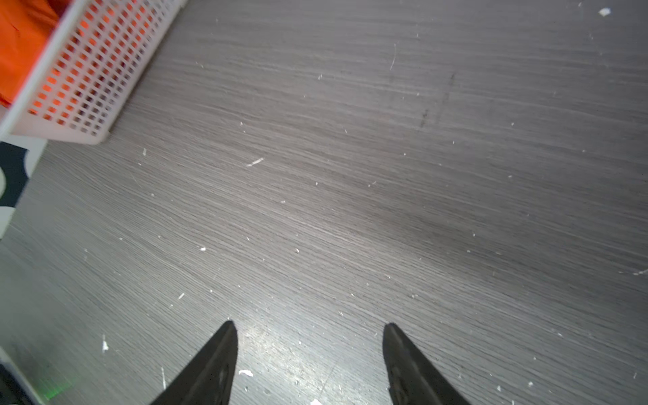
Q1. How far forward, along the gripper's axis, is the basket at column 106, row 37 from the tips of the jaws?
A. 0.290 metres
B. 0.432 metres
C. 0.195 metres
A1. A

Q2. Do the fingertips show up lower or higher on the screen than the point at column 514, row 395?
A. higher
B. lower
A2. A

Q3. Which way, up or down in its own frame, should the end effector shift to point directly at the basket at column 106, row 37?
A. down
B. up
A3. B

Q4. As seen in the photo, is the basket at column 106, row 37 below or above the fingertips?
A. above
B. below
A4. A

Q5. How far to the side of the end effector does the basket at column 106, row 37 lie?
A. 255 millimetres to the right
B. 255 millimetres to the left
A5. B

